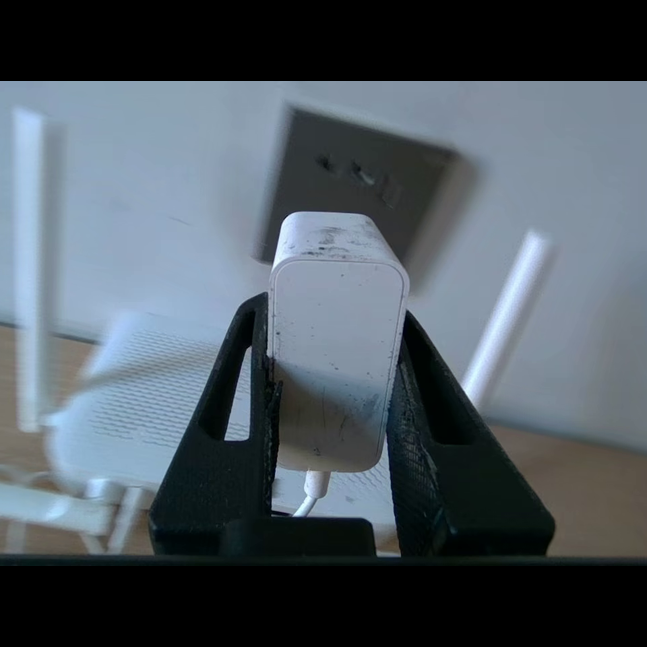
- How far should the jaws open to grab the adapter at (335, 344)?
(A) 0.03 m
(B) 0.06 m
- (A) 0.03 m
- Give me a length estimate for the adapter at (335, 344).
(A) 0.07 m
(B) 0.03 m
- (A) 0.07 m
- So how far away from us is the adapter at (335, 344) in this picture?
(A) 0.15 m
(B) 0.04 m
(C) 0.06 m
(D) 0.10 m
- (D) 0.10 m
